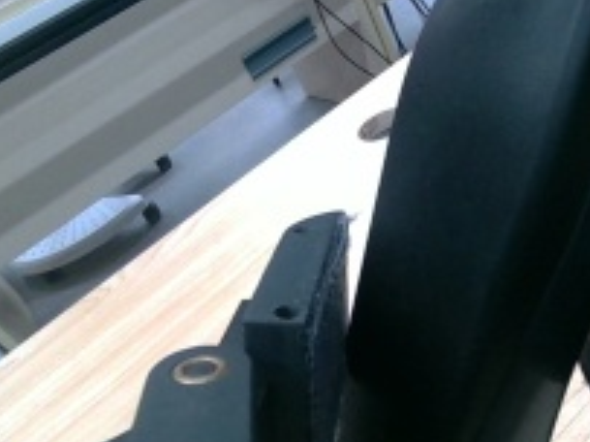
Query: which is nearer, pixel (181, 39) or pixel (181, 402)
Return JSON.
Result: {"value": "pixel (181, 402)"}
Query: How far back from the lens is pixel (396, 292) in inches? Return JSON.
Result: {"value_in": 3.4}
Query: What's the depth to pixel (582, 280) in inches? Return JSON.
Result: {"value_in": 3.0}
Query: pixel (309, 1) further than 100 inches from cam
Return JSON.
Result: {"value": false}
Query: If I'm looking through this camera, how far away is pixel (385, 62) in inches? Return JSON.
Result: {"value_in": 69.2}
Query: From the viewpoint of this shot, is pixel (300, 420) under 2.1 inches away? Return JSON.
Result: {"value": false}
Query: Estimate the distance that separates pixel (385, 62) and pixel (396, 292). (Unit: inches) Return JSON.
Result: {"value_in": 68.8}
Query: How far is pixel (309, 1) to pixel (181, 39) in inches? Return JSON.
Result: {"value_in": 13.4}
